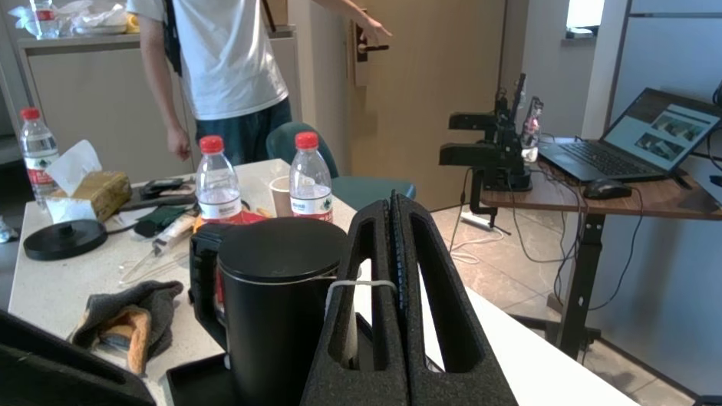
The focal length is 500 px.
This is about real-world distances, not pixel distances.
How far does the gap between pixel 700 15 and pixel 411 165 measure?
159.0 centimetres

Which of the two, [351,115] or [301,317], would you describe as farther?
[351,115]

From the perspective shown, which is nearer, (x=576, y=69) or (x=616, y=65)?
(x=616, y=65)

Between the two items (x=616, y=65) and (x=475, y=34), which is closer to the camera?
(x=616, y=65)

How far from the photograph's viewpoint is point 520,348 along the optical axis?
0.574 m

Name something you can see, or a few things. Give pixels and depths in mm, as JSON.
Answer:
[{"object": "cloth", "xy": [126, 323], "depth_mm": 617}, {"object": "kettle", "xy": [276, 323], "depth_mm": 406}]

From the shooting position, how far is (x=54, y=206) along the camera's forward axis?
92.6cm

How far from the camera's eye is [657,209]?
1.034 m

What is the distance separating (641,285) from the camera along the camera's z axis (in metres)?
1.523

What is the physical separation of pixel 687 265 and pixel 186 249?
1.339 m

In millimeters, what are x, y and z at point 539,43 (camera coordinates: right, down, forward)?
(1065, -951, 3028)

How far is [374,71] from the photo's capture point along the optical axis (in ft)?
8.071

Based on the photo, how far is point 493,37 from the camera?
8.917 feet

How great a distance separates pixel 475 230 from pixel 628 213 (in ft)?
5.328

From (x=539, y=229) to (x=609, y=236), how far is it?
3.336 feet

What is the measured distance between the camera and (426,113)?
2694 mm

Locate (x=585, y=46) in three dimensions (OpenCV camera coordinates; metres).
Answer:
(1.415, -0.988, 3.208)

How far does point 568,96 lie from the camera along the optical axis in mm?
3286
